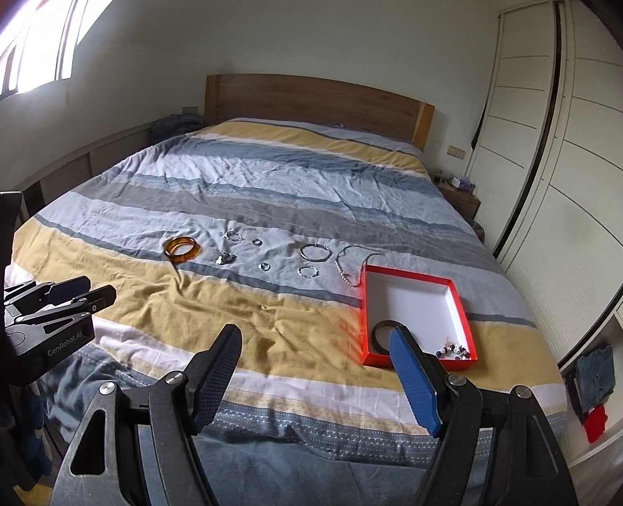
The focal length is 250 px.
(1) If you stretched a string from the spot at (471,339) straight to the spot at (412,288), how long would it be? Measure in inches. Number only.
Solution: 6.8
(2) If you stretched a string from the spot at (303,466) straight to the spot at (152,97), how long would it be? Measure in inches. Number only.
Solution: 94.9
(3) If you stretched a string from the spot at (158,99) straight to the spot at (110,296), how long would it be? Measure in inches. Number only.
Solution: 89.3
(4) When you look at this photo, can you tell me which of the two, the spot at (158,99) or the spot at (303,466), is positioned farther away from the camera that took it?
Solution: spot at (158,99)
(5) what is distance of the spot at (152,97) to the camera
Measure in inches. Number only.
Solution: 58.1
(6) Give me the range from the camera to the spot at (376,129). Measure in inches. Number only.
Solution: 68.4
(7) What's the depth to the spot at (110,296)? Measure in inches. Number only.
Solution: 6.6
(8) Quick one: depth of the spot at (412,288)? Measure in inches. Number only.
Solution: 19.6
